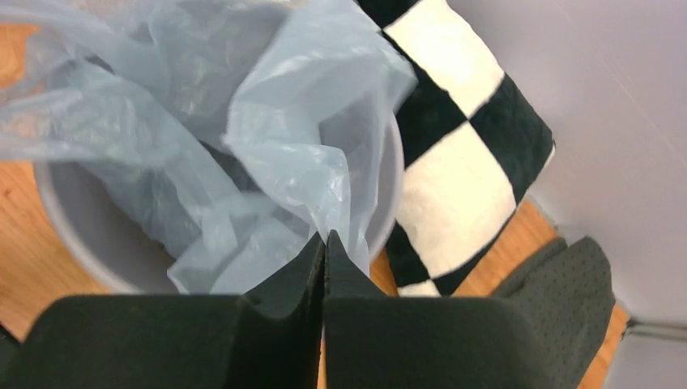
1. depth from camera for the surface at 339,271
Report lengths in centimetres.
9.7 cm
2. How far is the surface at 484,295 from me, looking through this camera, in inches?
23.9 in
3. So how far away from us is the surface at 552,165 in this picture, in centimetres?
64.3 cm
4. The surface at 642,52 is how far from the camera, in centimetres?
45.2 cm
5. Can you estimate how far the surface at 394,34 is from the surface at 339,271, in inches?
15.0 in
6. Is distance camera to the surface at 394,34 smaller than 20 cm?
no
